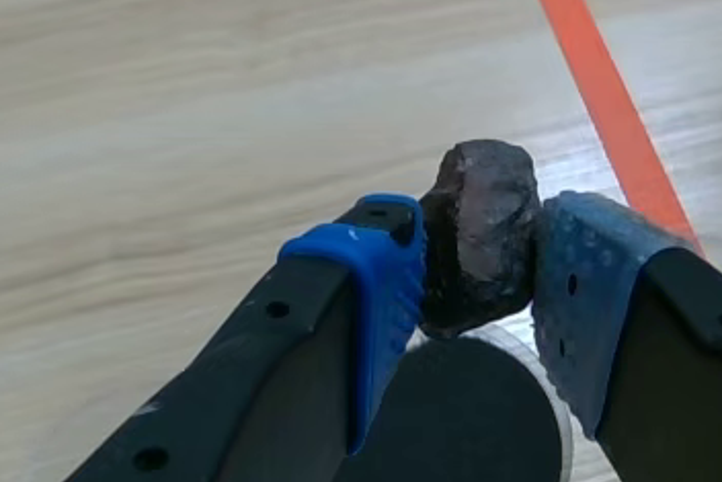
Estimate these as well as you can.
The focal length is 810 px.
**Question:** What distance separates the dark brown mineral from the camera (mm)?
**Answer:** 134

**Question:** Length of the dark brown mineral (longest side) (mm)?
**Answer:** 32

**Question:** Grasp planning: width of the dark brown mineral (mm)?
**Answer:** 18

